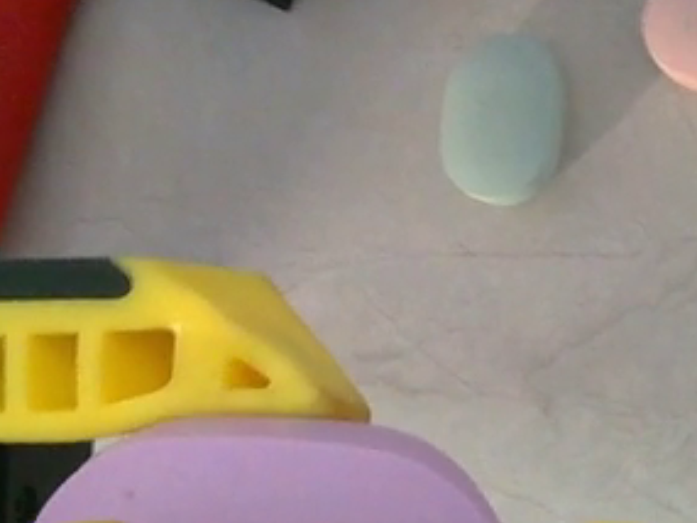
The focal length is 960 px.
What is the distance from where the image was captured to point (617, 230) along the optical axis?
0.335m

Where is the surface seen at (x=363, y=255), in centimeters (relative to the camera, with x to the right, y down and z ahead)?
(0.6, -0.3, 37.6)

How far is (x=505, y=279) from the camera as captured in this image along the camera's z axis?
1.149 feet

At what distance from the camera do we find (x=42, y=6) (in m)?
0.436

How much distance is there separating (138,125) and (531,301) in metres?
0.197

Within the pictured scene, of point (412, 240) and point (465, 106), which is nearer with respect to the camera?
point (465, 106)

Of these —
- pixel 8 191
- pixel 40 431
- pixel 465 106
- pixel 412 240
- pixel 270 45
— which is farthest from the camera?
pixel 8 191

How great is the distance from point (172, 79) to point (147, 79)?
14 millimetres

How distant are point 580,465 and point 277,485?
245 millimetres

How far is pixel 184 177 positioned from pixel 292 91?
0.062 meters

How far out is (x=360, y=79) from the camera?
38.6cm

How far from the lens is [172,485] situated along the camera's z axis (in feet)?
0.357

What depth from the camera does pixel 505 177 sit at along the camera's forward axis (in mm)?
331

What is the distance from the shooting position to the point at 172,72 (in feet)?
1.401

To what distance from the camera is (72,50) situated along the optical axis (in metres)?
0.455

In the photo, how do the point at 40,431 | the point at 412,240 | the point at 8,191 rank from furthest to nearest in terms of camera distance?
the point at 8,191 → the point at 412,240 → the point at 40,431

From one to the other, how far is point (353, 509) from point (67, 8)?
39.4 cm

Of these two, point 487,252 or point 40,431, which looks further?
point 487,252

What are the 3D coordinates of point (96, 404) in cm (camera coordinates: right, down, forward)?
(-3.4, 1.9, 13.1)

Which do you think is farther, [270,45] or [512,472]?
[270,45]

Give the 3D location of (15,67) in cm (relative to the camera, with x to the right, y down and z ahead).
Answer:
(-15.3, -8.9, 43.4)

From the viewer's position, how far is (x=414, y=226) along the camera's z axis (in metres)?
0.368

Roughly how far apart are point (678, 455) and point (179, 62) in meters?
0.262
